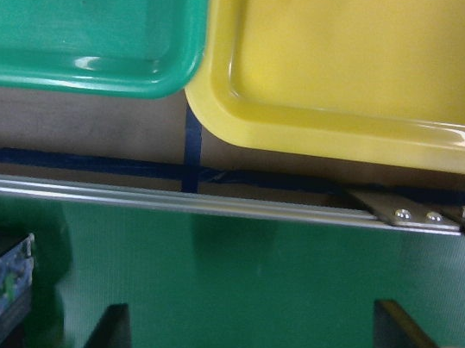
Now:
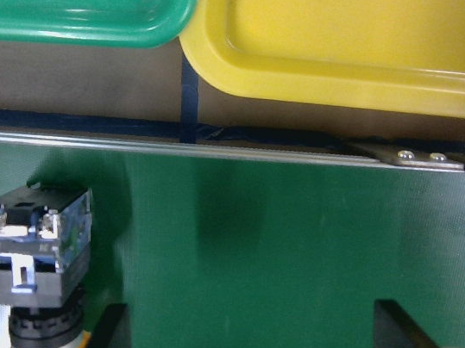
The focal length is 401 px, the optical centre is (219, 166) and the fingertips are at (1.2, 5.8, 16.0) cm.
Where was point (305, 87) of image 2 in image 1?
[307, 140]
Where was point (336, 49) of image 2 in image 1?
[338, 100]
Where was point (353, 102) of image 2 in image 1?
[353, 156]
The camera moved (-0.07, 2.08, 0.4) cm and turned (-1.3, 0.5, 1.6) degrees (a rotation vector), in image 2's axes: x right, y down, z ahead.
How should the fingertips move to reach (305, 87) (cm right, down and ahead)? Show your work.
Same point in image 1: (307, 140)
Lens distortion: small
Without the rotation = (307, 140) rotated by (1.3, -0.5, -1.6) degrees = (303, 129)
Parallax in y = 129 − 87 = 42 px
Pixels from centre = 129 − 166 = -37 px
Depth = (focal length × move down − pixels from centre × move ahead) / parallax = (401 × 2.08 − (-37) × 0.4) / 42 = (834.08 − (-14.8)) / 42 = 848.88 / 42 = 20.2 cm
Right of the camera = (x − centre x) × depth / focal length = (305 − 219) × 20.2 / 401 = 4.3 cm
Down from the camera = (y − centre y) × depth / focal length = (87 − 166) × 20.2 / 401 = -4.0 cm
Offset = (right, down, depth) − fingertips = (4.3, -4.0, 20.2) − (1.2, 5.8, 16.0) = (3.1, -9.8, 4.2) cm
Is that point where the fingertips would close? no
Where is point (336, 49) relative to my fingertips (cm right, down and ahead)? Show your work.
Same point in image 1: (338, 100)
Lens distortion: small
Without the rotation = (338, 100) rotated by (1.3, -0.5, -1.6) degrees = (333, 88)
Parallax in y = 88 − 49 = 39 px
Pixels from centre = 88 − 166 = -78 px
Depth = (focal length × move down − pixels from centre × move ahead) / parallax = (401 × 2.08 − (-78) × 0.4) / 39 = (834.08 − (-31.2)) / 39 = 865.28 / 39 = 22.2 cm
Right of the camera = (x − centre x) × depth / focal length = (336 − 219) × 22.2 / 401 = 6.5 cm
Down from the camera = (y − centre y) × depth / focal length = (49 − 166) × 22.2 / 401 = -6.5 cm
Offset = (right, down, depth) − fingertips = (6.5, -6.5, 22.2) − (1.2, 5.8, 16.0) = (5.3, -12.3, 6.2) cm
Is that point where the fingertips would close? no
